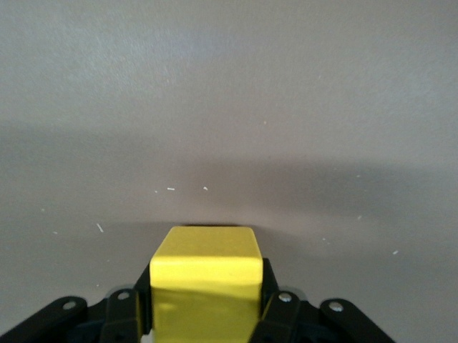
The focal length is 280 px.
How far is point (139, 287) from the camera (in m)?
0.12
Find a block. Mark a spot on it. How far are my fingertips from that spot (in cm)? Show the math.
Where the fingertips would meet: pixel (212, 273), depth: about 16.4 cm
Block: pixel (205, 261), depth: about 12.8 cm
Ahead = object depth - fingertip depth = 12.8 - 16.4 = -3.6 cm
Right of the fingertips: about -0.1 cm
Down from the fingertips: about -1.9 cm
Distance = sqrt(ahead^2 + right^2 + down^2) = sqrt((-3.6)^2 + (-0.1)^2 + (-1.9)^2) = 4.1 cm
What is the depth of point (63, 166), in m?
0.17
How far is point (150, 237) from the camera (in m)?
0.18
